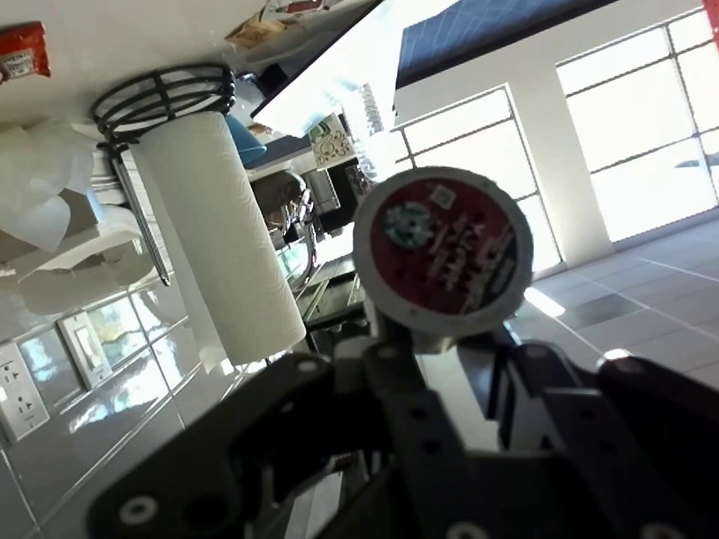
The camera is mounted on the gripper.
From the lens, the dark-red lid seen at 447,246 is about 14.0 cm away.
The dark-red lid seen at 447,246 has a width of 4.6 cm.
